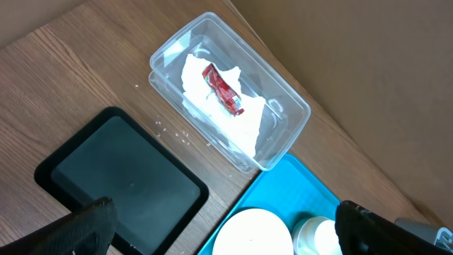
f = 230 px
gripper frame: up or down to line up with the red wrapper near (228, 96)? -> down
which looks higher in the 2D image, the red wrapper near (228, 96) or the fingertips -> the red wrapper near (228, 96)
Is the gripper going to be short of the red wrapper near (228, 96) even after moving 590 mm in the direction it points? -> no
